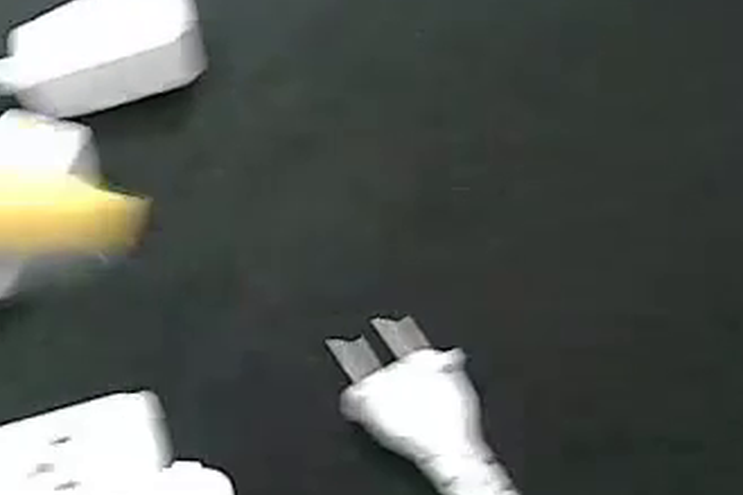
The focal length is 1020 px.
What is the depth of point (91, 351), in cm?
25.3
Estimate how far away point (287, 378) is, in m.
0.242
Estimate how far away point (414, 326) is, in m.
0.244
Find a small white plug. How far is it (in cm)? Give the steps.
Position in the image: (412, 403)
Edge pixels: (378, 439), (476, 400)
Apparent size = sqrt((476 - 378)**2 + (439 - 400)**2) = 105 px
Actual size ~ 2.4 cm
Distance from the camera = focal length * actual size / apparent size = 1020 * 2.4 / 105 = 23.3 cm
